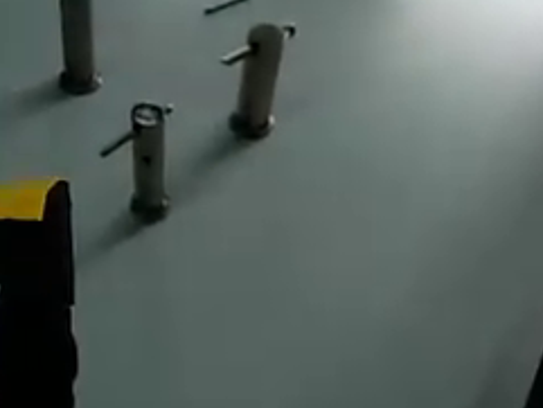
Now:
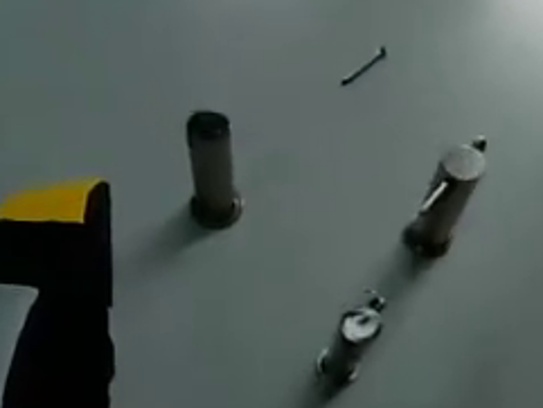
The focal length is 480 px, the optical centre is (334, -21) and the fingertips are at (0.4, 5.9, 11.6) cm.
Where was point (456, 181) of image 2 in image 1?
[260, 50]
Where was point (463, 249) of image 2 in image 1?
[283, 136]
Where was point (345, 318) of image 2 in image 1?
[136, 110]
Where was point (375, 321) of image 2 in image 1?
[160, 114]
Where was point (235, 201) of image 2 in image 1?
[97, 79]
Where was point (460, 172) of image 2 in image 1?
[265, 44]
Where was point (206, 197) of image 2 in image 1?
[71, 63]
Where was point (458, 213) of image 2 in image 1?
[270, 94]
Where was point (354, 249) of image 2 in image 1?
[185, 127]
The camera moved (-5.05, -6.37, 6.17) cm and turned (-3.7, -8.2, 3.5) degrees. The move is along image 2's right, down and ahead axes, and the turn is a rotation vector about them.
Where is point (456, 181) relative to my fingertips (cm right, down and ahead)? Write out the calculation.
Same point in image 1: (260, 50)
Lens distortion: too large to triangulate
Estimated depth ≈ 18.0 cm
Right of the camera ≈ 5.0 cm
Down from the camera ≈ 8.3 cm
From the fingertips = (right, down, depth) - fingertips = (5.0, 8.3, 18.0) - (0.4, 5.9, 11.6) = (4.6, 2.4, 6.4) cm
Would the fingertips close on that exact spot? no
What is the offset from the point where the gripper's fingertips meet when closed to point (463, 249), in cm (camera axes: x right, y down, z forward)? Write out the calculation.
Same point in image 1: (283, 136)
Lens distortion: too large to triangulate
Estimated depth ≈ 21.3 cm
Right of the camera ≈ 6.6 cm
Down from the camera ≈ 13.9 cm
From the fingertips = (right, down, depth) - fingertips = (6.6, 13.9, 21.3) - (0.4, 5.9, 11.6) = (6.2, 8.0, 9.7) cm
Would the fingertips close on that exact spot? no
